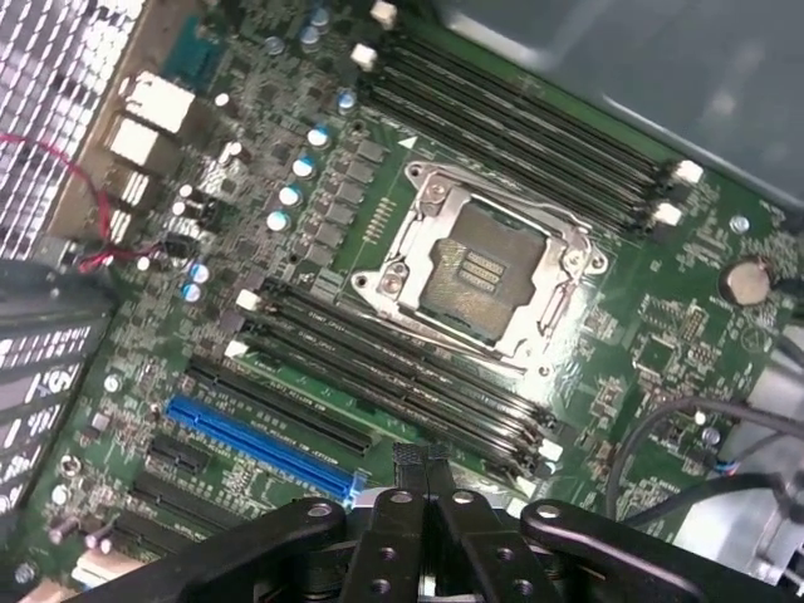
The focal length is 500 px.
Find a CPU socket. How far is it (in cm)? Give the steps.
Pixel: (481, 270)
Edge pixels: (400, 228), (564, 310)
Size in the image = sqrt((564 - 400)^2 + (310 - 228)^2) = 183 px
Actual size ≈ 8.4 cm
Depth = focal length * actual size / size in the image = 500 * 8.4 / 183 = 23.0 cm
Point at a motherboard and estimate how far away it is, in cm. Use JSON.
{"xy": [415, 245], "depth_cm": 21.8}
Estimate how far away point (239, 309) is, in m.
0.217
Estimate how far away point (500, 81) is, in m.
0.220
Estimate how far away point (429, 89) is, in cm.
22.2
